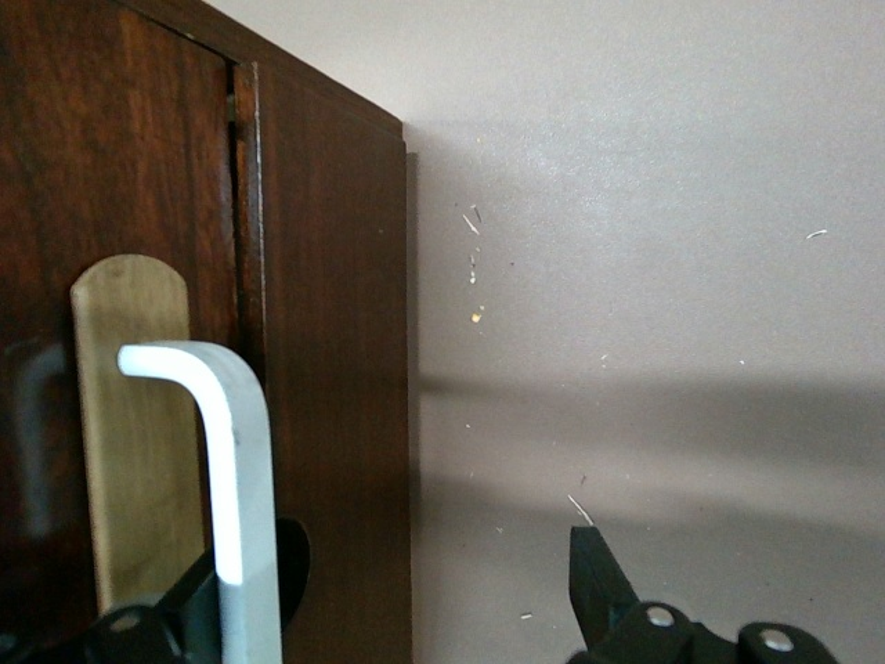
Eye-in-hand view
how far the white handle at pixel (237, 471) from gripper fingers
In cm, please. No need to be exact.
approx 7cm

